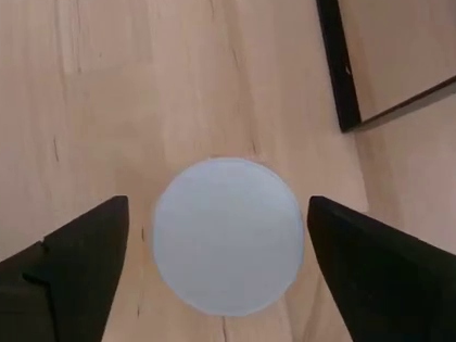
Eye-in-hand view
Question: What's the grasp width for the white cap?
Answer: 4.2cm

